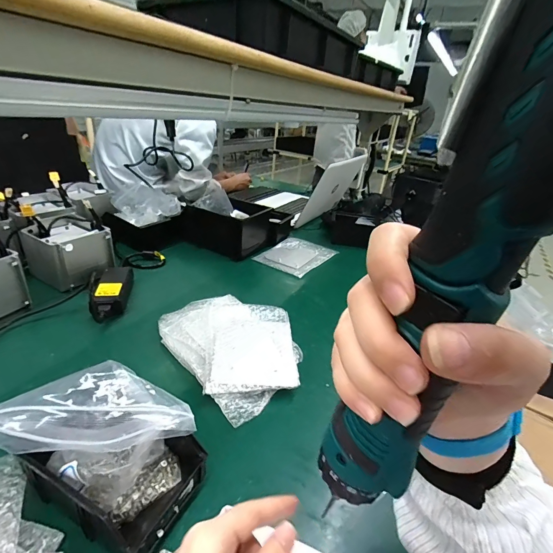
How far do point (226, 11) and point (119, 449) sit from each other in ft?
1.93

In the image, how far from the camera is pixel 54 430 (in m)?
0.26

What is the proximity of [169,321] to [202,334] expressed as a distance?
8.5 centimetres

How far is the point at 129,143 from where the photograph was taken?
1.18 metres

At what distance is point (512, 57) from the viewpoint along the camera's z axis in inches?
3.77

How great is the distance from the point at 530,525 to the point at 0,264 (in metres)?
0.74

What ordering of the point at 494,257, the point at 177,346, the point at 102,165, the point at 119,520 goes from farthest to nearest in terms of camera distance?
the point at 102,165 > the point at 177,346 > the point at 119,520 > the point at 494,257

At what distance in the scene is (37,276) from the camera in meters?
0.70

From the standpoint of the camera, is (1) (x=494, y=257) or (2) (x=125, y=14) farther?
(2) (x=125, y=14)

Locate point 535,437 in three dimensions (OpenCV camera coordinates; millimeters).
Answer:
(516, 321, 647)

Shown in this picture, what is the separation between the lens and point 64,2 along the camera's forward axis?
258 mm

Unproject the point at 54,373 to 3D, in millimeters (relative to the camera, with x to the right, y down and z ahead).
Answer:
(-329, 143, 480)

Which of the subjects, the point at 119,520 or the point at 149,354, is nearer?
the point at 119,520

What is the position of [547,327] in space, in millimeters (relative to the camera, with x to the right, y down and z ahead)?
(942, 177, 1127)

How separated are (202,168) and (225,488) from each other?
43.63 inches

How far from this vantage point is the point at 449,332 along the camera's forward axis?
0.10 meters

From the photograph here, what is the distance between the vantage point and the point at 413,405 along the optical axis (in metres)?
0.12

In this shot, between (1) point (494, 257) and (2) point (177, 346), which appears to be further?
(2) point (177, 346)

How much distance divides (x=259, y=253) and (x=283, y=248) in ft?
0.25

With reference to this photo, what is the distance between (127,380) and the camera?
0.30 meters

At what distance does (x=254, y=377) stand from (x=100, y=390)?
0.756 feet

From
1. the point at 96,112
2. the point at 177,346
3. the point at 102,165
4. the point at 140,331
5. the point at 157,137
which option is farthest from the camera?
the point at 102,165

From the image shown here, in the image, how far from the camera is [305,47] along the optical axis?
0.68 meters
